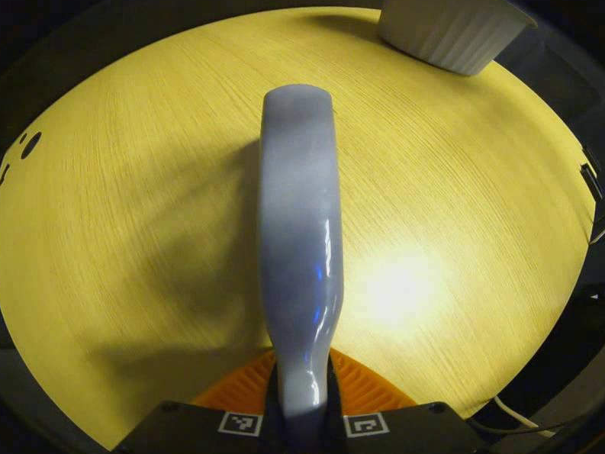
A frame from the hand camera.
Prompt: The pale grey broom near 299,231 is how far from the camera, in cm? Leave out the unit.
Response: 8.1

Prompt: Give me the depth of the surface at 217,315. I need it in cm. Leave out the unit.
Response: 13.3

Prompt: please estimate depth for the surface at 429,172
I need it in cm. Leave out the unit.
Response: 16.5

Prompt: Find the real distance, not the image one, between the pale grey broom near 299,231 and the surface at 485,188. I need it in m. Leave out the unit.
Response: 0.187

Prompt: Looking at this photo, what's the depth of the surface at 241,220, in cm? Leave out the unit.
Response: 14.3

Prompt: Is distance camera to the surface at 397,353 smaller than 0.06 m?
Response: no

